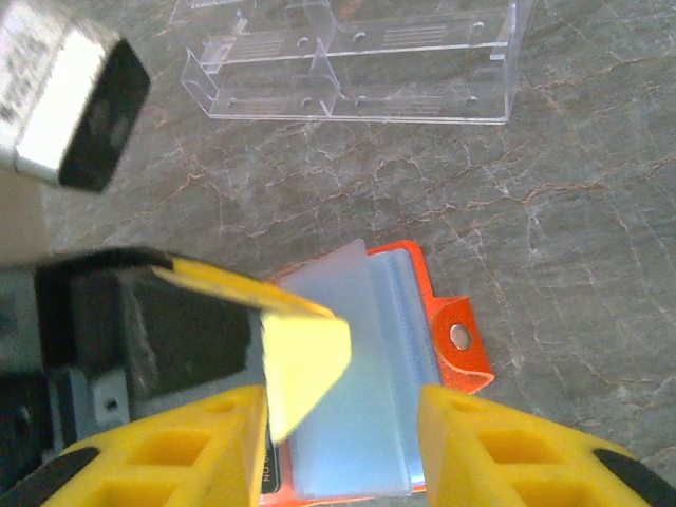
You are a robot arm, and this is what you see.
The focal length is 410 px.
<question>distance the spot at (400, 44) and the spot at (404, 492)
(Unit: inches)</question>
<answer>7.9</answer>
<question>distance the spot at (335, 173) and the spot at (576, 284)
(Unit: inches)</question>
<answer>5.1</answer>
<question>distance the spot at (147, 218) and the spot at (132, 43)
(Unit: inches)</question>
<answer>7.5</answer>
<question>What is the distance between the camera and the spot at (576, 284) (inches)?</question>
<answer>6.4</answer>
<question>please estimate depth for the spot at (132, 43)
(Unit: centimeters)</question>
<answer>36.4</answer>
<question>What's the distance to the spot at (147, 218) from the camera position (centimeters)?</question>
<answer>27.8</answer>
